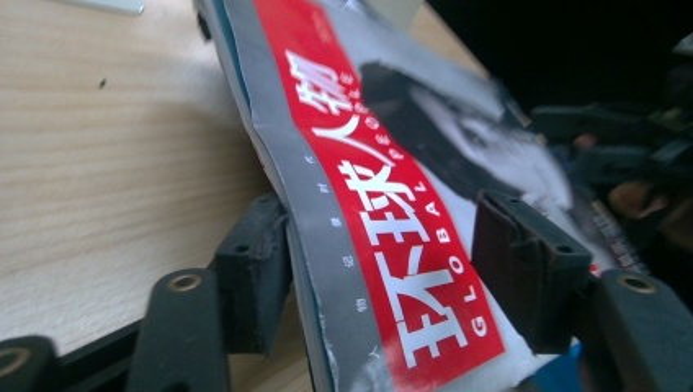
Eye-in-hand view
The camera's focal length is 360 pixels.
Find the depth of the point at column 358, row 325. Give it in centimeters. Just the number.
8.1
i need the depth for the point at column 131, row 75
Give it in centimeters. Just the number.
17.2
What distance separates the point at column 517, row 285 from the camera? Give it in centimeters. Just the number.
8.0
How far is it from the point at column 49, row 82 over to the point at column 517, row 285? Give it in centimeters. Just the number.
18.7
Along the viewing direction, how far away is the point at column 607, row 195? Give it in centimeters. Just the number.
30.1
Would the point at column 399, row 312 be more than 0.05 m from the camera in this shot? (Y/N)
Y
